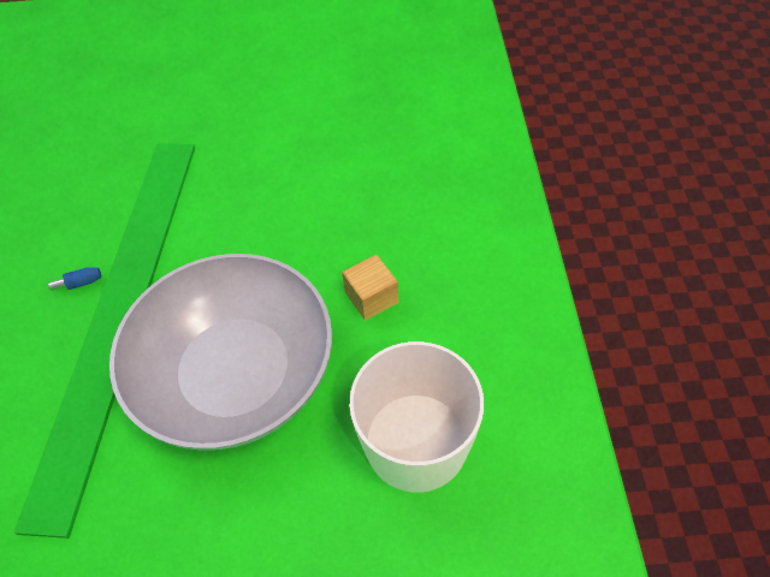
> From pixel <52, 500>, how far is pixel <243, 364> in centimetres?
12.2
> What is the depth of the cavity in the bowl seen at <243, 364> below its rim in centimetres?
2.9
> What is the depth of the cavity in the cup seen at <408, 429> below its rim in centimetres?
5.2
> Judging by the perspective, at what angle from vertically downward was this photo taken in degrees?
34
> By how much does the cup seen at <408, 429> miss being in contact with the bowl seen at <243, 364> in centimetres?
2.4
